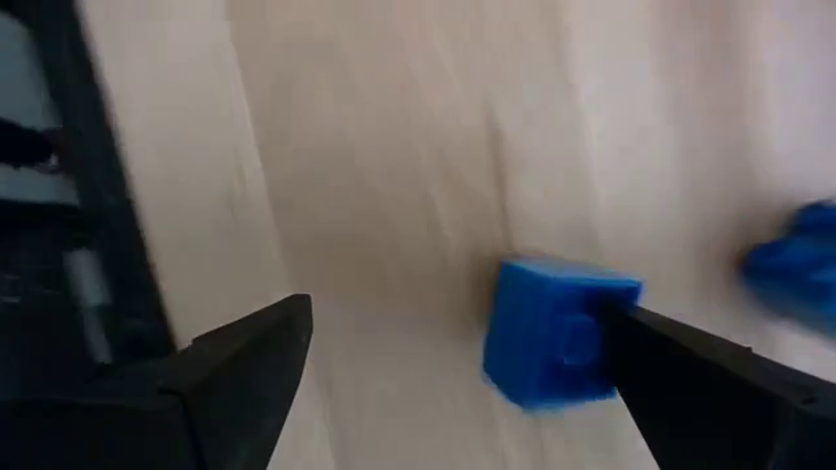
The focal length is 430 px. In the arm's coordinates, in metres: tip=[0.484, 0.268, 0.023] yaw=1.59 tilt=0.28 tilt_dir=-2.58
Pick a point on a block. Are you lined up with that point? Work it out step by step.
Block: at (559, 325)
Where the gripper would land: (466, 290)
Gap right in the picture ≈ 0.022 m
Gap up in the picture ≈ 0.000 m
Picture right, in the arm's axes = (cos(yaw), sin(yaw)) = (cos(1.59), sin(1.59)) = (-0.019, 1.000)
Picture up, in the arm's axes = (-sin(yaw), cos(yaw)) = (-1.000, -0.019)
Move = gap right × picture right + gap up × picture up = 0.022 × (-0.019, 1.000) + 0.000 × (-1.000, -0.019) = (0.000, 0.022) m
Goal = tip + move = (0.484, 0.268) + (0.000, 0.022) = (0.484, 0.290) m
Distance to move = √(0.000² + 0.022²) = 0.022 m
Lined up (within 0.02 m)? 0.022 ≥ 0.02, so no
